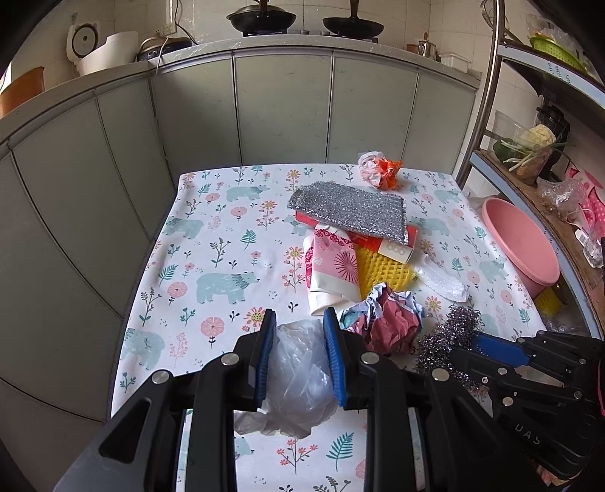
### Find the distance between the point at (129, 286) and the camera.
67.7 cm

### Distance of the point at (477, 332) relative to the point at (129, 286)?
93.5 cm

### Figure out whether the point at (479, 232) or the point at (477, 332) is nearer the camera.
the point at (477, 332)

